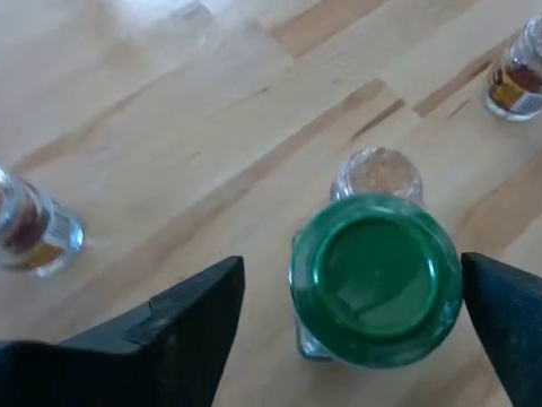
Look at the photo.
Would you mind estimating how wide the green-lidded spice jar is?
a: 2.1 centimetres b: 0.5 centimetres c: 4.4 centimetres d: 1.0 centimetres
c: 4.4 centimetres
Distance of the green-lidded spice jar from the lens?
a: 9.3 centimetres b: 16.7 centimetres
a: 9.3 centimetres
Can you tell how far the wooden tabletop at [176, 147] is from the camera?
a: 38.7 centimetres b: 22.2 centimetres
b: 22.2 centimetres
